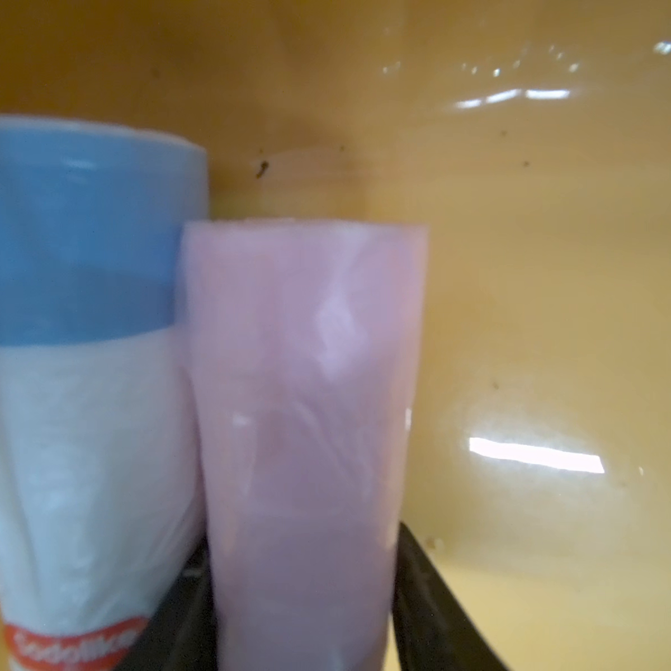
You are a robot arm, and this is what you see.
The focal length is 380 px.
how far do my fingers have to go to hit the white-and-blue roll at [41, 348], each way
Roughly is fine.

left: 40 mm / up: 60 mm / back: 14 mm

